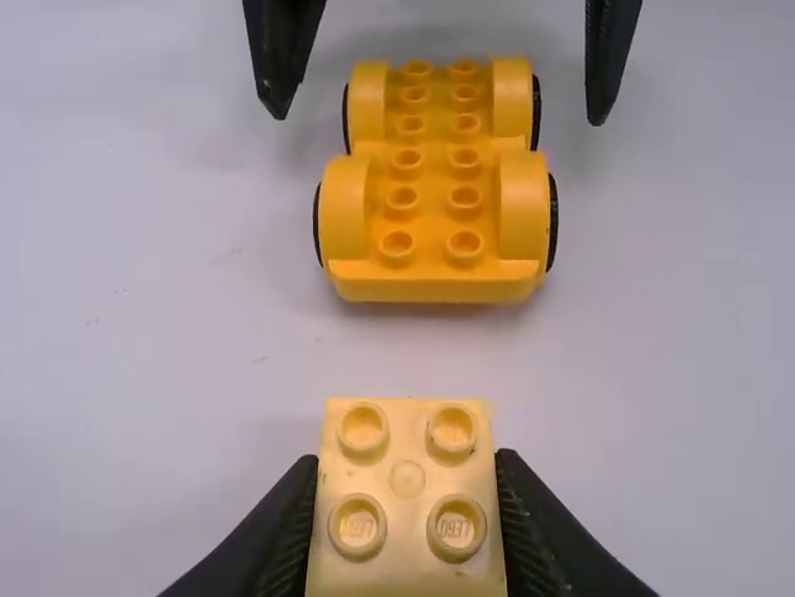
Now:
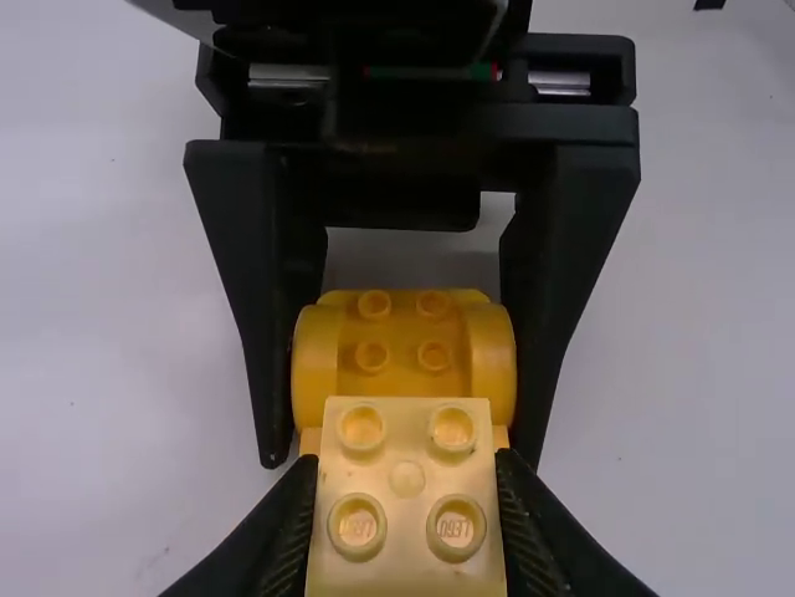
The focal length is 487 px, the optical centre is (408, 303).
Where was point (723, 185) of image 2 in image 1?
[758, 29]
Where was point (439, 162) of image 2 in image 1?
out of view
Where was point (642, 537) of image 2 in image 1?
[653, 260]
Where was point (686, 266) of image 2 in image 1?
[712, 86]
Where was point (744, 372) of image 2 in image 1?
[764, 155]
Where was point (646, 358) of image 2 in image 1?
[666, 147]
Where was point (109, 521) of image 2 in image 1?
[199, 244]
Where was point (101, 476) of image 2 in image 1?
[193, 219]
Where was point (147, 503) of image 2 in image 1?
[228, 233]
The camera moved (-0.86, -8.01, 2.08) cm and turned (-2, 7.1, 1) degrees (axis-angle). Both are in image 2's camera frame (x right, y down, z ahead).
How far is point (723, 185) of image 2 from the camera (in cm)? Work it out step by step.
Same point in image 1: (758, 29)
Lens distortion: small
With the camera's turn undone = (758, 29) rotated by (2, -7.1, -1) degrees = (675, 23)
Disparity in y = 23 − 185 = -162 px
Pixels from centre = 23 − 303 = -280 px
Depth = (focal length × move down − pixels from centre × move ahead) ÷ disparity = (487 × (-8.01) − (-280) × 2.08) ÷ (-162) = (-3900.87 − (-582.4)) ÷ (-162) = -3318.47 ÷ (-162) = 20.5 cm
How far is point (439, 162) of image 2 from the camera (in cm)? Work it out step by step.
Same point in image 1: out of view, so can't triangulate
Depth by eye ≈ 11.4 cm
